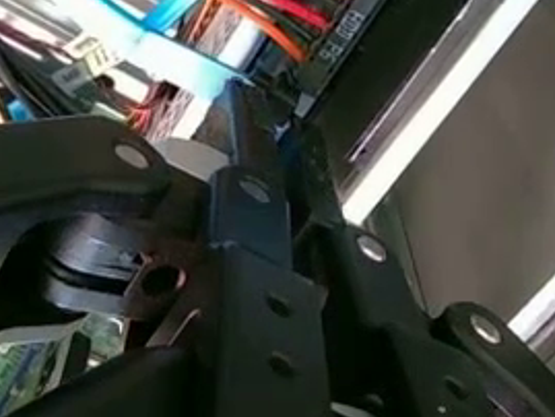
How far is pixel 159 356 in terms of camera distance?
88mm

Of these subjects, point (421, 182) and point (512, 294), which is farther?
point (421, 182)

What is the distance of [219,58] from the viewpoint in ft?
0.55

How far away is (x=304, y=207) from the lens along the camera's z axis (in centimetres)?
13.1

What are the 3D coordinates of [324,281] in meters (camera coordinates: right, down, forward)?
(0.007, 0.011, 0.120)

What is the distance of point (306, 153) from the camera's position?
144mm

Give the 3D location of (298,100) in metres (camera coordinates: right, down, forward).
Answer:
(0.004, -0.021, 0.162)

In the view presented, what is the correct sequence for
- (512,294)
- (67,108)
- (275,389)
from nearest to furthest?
(275,389) → (512,294) → (67,108)

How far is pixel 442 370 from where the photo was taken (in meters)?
0.10

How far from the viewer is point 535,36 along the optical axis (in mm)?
271

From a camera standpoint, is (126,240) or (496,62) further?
(496,62)

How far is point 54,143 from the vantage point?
10.4cm

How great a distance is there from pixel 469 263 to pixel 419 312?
13.4 cm

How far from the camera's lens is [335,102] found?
0.542ft

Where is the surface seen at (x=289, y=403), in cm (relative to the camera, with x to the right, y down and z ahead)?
(0.1, 1.9, 7.9)

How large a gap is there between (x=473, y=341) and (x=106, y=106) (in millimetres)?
184

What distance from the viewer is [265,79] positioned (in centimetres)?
16.4

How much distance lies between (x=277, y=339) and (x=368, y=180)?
88 mm

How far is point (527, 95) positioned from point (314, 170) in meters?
0.14

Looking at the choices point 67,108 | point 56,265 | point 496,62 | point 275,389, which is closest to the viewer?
point 275,389

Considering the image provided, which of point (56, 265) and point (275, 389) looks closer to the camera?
point (275, 389)

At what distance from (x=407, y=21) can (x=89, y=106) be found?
13.9cm
